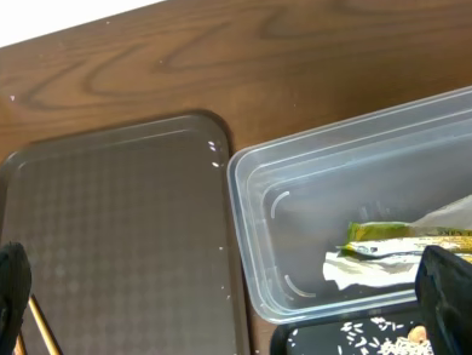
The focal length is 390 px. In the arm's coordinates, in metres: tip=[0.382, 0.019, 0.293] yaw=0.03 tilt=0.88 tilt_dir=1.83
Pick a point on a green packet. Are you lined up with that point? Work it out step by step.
Green packet: pixel (386, 229)
Spot straight below the gripper: (305, 302)
Error right in the picture ≈ 0.076 m
Error up in the picture ≈ 0.058 m
Picture right, in the arm's axes = (cos(yaw), sin(yaw)) = (cos(0.03), sin(0.03)) = (1.000, 0.030)
Picture up, in the arm's axes = (-sin(yaw), cos(yaw)) = (-0.030, 1.000)
Move = error right · picture right + error up · picture up = 0.076 · (1.000, 0.030) + 0.058 · (-0.030, 1.000) = (0.074, 0.060) m
New position = tip + move = (0.382, 0.019) + (0.074, 0.060) = (0.456, 0.079) m
Length of the move = √(0.074² + 0.060²) = 0.095 m
Lined up (within 0.02 m)? 0.095 ≥ 0.02, so no
